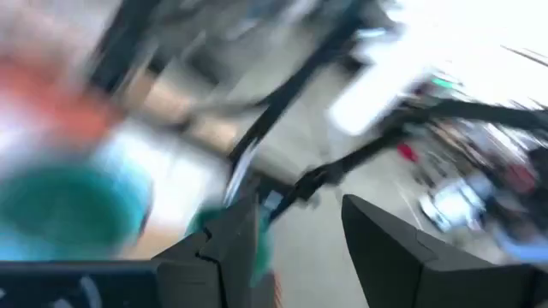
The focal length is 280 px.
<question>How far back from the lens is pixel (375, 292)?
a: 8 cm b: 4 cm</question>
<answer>a</answer>
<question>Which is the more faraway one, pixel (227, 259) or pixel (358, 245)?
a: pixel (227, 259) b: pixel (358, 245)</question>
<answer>b</answer>
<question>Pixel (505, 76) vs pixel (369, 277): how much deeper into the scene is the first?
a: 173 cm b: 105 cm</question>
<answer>a</answer>
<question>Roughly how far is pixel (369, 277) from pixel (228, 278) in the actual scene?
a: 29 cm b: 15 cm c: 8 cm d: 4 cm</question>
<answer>d</answer>
